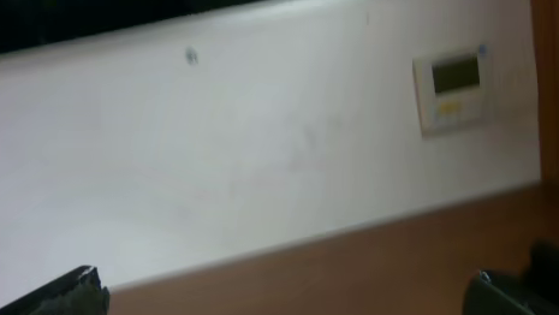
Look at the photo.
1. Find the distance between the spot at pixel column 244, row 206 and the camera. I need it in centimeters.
64.4 centimeters
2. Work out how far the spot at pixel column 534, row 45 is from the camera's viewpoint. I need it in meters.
0.638 meters
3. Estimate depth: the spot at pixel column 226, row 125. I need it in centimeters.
61.3 centimeters
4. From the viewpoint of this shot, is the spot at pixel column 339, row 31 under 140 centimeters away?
yes
